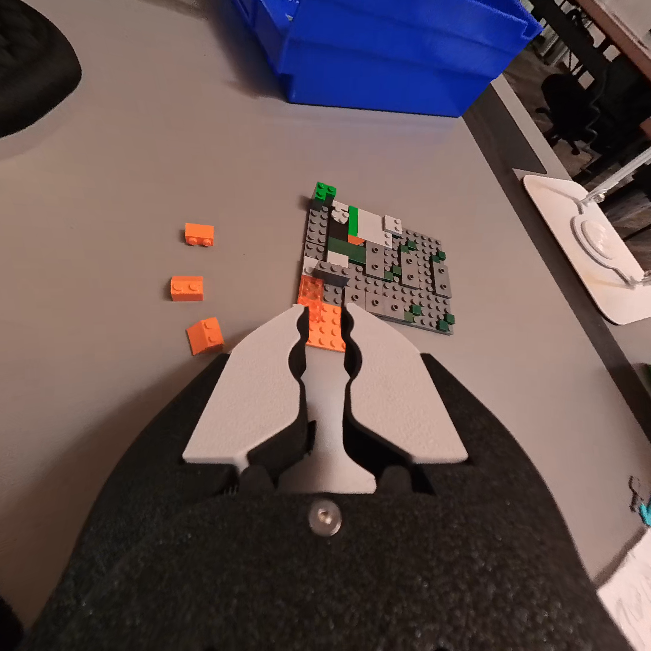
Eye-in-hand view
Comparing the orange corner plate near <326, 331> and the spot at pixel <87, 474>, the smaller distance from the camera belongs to the spot at pixel <87, 474>.
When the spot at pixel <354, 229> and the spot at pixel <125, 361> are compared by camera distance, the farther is the spot at pixel <354, 229>.
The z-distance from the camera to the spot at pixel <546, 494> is 5.6 cm.
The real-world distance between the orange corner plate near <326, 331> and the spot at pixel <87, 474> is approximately 13.5 cm.
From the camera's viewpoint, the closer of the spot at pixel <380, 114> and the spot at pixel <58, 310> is the spot at pixel <58, 310>.
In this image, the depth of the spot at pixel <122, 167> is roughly 17.9 cm.
